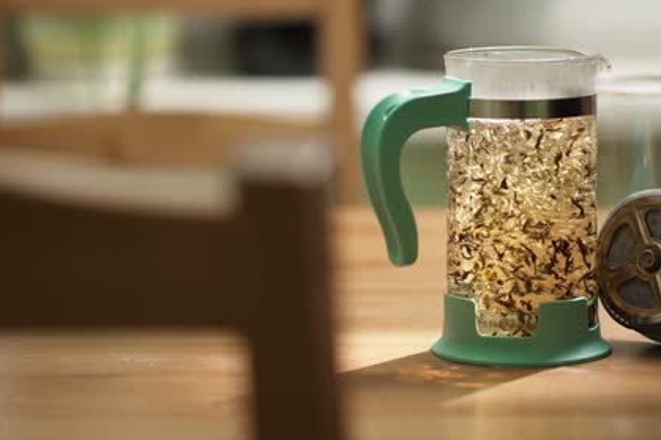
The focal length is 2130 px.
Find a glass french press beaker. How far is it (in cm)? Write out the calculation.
Location: (504, 199)
Endpoints: (481, 48), (526, 363)
Span in the image = √((526 - 481)² + (363 - 48)²) = 318 px
Physical span ≈ 17.0 cm
Depth = focal length × physical span / span in the image = 2130 × 17.0 / 318 = 113.9 cm
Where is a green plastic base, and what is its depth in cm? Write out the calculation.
Location: (522, 352)
Endpoints: (440, 338), (609, 346)
Span in the image = √((609 - 440)² + (346 - 338)²) = 169 px
Physical span ≈ 9.1 cm
Depth = focal length × physical span / span in the image = 2130 × 9.1 / 169 = 114.7 cm
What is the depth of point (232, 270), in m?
0.783
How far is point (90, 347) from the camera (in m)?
1.195
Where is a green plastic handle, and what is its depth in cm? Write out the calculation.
Location: (388, 155)
Endpoints: (388, 257), (425, 89)
Span in the image = √((425 - 388)² + (257 - 89)²) = 172 px
Physical span ≈ 9.2 cm
Depth = focal length × physical span / span in the image = 2130 × 9.2 / 172 = 113.9 cm
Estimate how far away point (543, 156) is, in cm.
114.0
